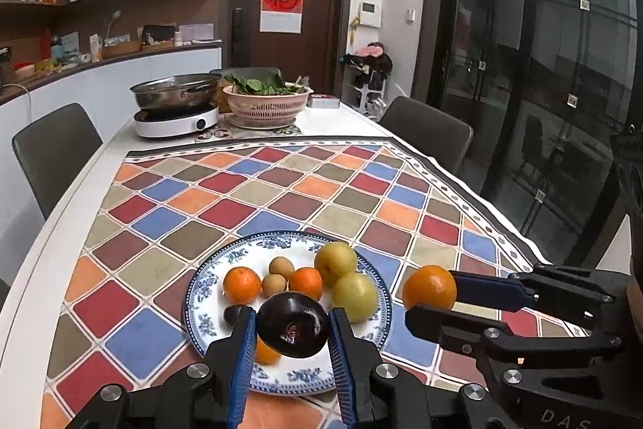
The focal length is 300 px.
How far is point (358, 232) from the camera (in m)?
0.423
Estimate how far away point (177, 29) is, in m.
1.525
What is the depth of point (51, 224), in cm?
39.9
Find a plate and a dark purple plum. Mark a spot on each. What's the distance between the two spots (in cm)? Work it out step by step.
Plate: pixel (199, 323), depth ≈ 27.2 cm
Dark purple plum: pixel (292, 325), depth ≈ 10.9 cm
Gap across the image ≈ 10.3 cm
Depth gap = 27.2 − 10.9 = 16.3 cm
Total distance = √(gap across the image² + depth gap²) = √(10.3² + 16.3²) = 19.3 cm
